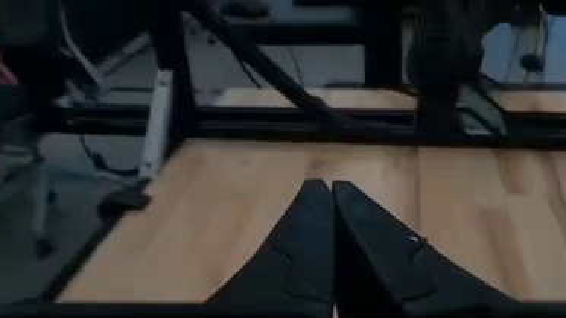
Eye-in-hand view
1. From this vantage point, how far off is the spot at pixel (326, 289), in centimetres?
6.5cm.
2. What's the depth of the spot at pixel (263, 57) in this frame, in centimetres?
65.4cm.
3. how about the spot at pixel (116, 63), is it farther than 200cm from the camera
Yep.
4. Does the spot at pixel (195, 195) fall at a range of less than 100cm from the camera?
Yep.
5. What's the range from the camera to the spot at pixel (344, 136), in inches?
26.8in.
